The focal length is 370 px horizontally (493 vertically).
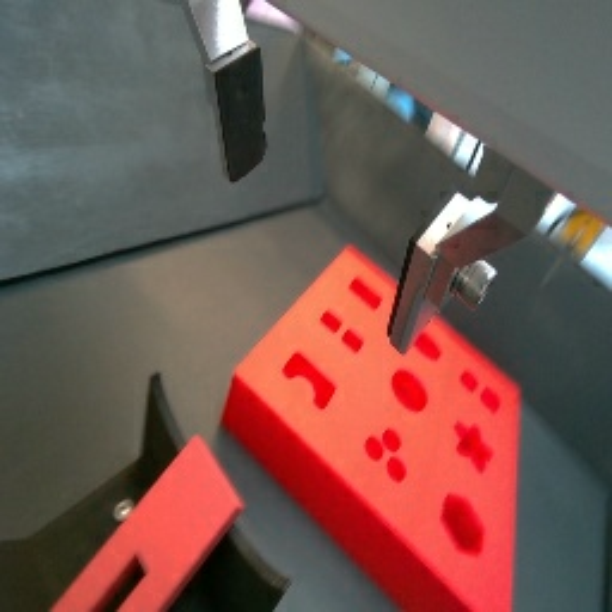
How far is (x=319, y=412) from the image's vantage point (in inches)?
11.47

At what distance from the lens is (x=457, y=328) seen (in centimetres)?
52.5

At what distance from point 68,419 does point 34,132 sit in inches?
7.85

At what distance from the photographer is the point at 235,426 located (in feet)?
1.00

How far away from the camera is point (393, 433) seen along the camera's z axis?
309 mm

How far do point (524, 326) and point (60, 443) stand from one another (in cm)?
51.4

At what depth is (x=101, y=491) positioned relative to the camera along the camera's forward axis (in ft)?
0.79

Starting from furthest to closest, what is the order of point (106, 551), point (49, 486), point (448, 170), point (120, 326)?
point (448, 170) > point (120, 326) > point (49, 486) > point (106, 551)

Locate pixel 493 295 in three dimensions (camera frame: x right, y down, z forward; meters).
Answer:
(0.262, -0.011, 0.499)

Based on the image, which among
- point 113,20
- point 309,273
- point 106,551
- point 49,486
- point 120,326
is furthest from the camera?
point 309,273

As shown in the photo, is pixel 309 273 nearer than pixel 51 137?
No

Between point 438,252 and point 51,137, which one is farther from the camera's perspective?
point 51,137

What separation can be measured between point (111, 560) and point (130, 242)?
10.00 inches

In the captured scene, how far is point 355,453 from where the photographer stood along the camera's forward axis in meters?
0.28

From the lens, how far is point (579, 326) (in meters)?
0.45

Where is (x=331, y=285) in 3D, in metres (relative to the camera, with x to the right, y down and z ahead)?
(0.034, -0.016, 0.397)

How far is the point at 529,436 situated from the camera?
1.511 feet

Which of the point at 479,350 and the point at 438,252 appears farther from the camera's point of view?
the point at 479,350

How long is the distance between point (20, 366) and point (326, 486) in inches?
9.36

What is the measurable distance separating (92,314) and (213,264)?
139mm

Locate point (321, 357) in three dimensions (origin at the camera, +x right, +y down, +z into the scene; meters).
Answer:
(0.020, 0.034, 0.328)

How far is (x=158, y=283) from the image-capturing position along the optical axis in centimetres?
37.9

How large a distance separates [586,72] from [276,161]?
1.706ft
